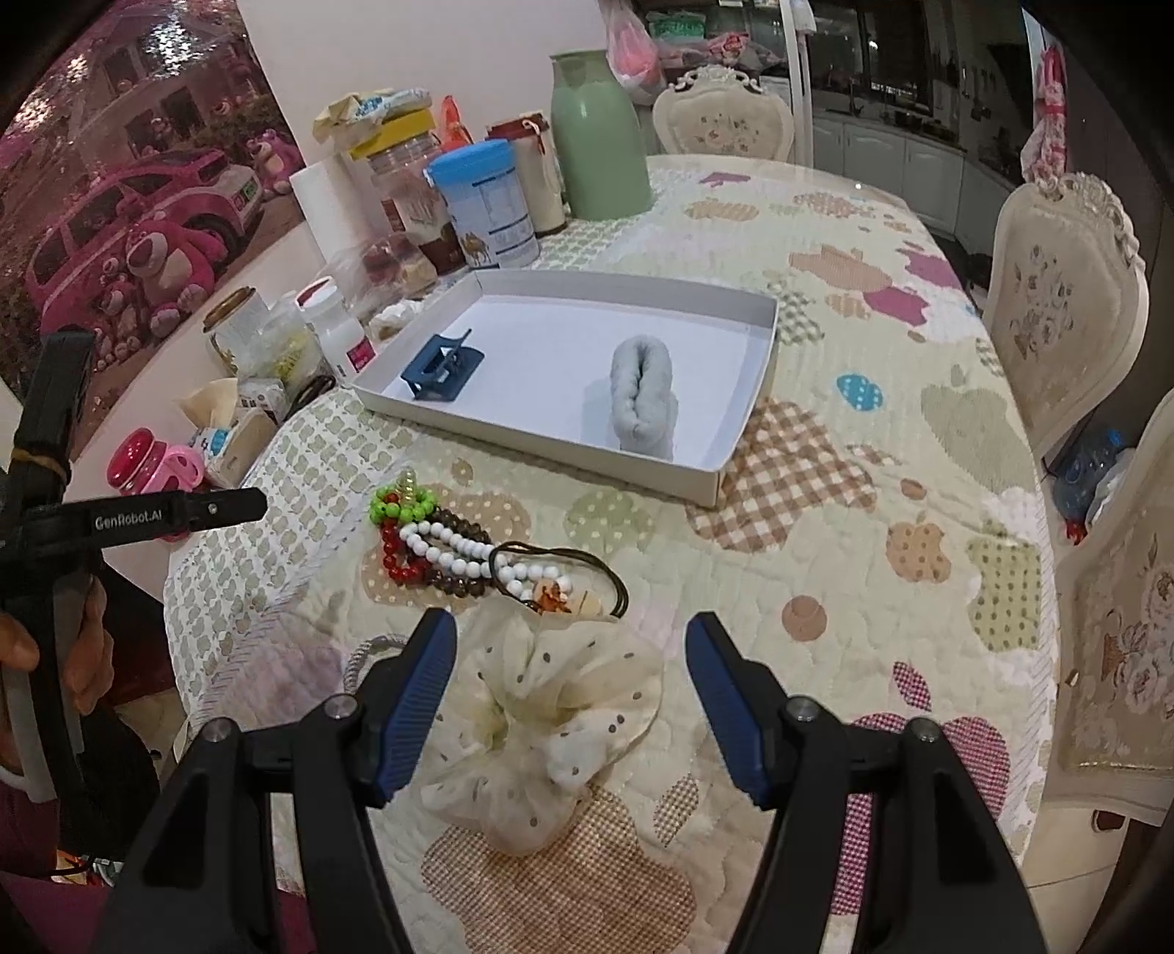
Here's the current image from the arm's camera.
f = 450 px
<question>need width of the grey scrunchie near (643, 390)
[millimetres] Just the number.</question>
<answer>42</answer>
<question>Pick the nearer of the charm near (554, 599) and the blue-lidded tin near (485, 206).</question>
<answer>charm</answer>
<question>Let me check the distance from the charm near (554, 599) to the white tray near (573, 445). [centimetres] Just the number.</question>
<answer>9.5</answer>
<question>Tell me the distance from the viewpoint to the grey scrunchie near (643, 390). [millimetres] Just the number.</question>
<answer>266</answer>
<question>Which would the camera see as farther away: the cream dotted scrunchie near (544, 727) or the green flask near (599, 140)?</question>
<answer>green flask</answer>
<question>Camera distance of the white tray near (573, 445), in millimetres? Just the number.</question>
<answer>272</answer>
